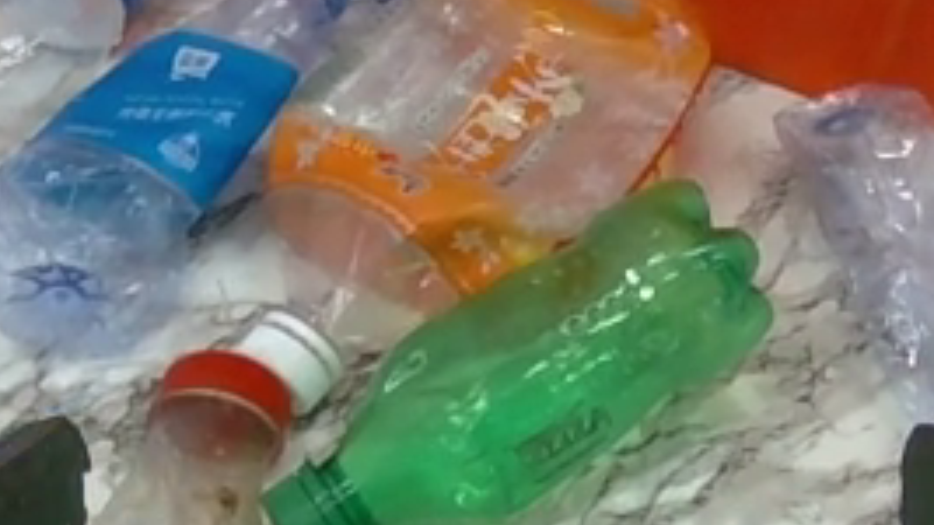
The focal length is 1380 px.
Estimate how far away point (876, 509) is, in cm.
42.4
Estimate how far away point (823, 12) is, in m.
0.515
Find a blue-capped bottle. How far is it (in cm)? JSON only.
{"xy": [26, 12], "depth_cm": 49.8}
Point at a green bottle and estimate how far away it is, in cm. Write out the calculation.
Position in the image: (508, 390)
Edge pixels: (462, 301), (569, 473)
Size in the image = sqrt((569 - 462)**2 + (473 - 301)**2) = 203 px
Real size ~ 5.8 cm
Distance = focal length * real size / size in the image = 1380 * 5.8 / 203 = 39.4 cm
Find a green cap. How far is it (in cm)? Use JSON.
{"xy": [313, 509], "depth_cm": 37.9}
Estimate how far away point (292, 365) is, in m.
0.414
